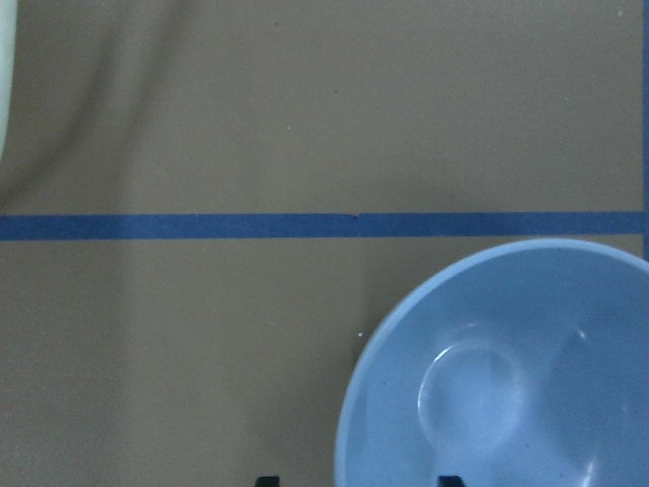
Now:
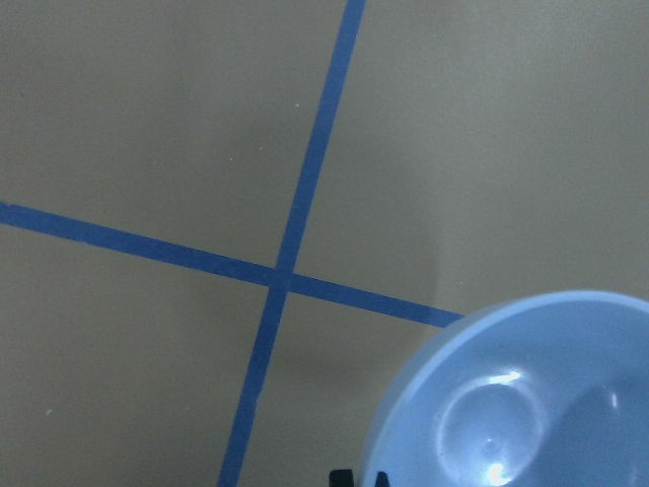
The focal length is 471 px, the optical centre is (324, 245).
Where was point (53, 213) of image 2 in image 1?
[405, 212]
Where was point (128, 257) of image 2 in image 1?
[492, 239]
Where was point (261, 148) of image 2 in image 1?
[598, 75]
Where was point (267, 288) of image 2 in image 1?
[640, 235]
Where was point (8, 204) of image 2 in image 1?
[360, 215]
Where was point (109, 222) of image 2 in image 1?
[463, 206]
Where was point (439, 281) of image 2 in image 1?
out of view
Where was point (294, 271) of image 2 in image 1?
out of view
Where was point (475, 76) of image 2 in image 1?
out of view
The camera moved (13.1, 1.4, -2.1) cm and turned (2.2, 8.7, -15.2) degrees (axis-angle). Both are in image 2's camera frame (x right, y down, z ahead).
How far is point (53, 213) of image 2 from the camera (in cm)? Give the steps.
In image 1: (405, 212)
Lens distortion: small
Corrected for the turn = (405, 212) rotated by (-2.2, -8.7, 15.2) degrees = (337, 243)
Disparity in x = 337 - 53 = 284 px
Pixels from centre = 337 - 324 = 13 px
Depth = (focal length * move right - pixels from centre * move ahead) / disparity = (471 * 13.1 - 13 * (-2.1)) / 284 = (6170.1 - (-27.3)) / 284 = 6197.4 / 284 = 21.8 cm
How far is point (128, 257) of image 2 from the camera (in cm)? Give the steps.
In image 1: (492, 239)
Lens distortion: small
Corrected for the turn = (492, 239) rotated by (-2.2, -8.7, 15.2) degrees = (410, 290)
Disparity in x = 410 - 128 = 282 px
Pixels from centre = 410 - 324 = 86 px
Depth = (focal length * move right - pixels from centre * move ahead) / disparity = (471 * 13.1 - 86 * (-2.1)) / 282 = (6170.1 - (-180.6)) / 282 = 6350.7 / 282 = 22.5 cm
